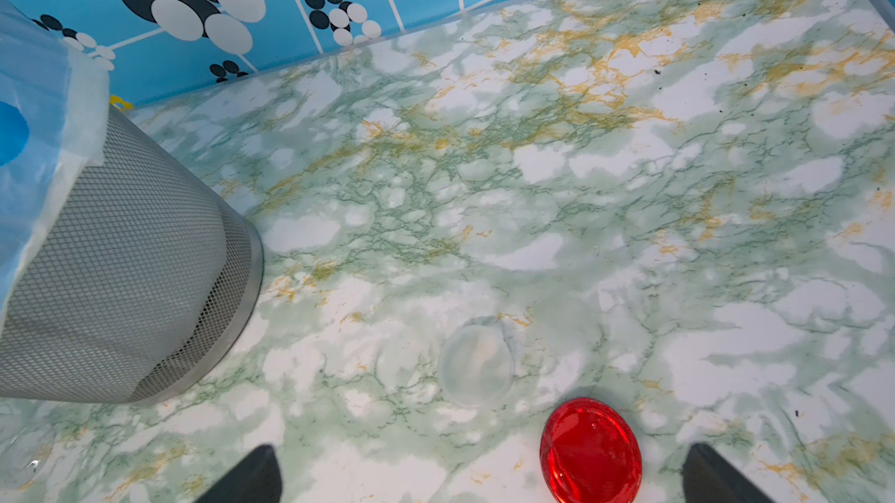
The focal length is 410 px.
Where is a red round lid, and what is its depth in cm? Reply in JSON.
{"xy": [590, 454], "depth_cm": 26.0}
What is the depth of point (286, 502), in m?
0.298
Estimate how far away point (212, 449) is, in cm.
32.8
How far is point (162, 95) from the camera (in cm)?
60.6
